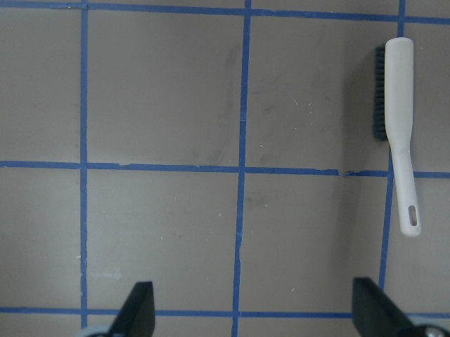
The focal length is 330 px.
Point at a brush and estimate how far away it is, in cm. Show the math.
Pixel: (394, 57)
Opposite edges: (390, 39), (398, 210)
Size in pixels = sqrt((398 - 390)^2 + (210 - 39)^2) = 171 px
True size: about 23.6 cm
Distance from the camera = focal length * true size / size in pixels = 330 * 23.6 / 171 = 45.5 cm
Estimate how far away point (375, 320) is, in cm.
12.3
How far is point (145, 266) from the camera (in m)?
0.52
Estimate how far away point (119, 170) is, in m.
0.50
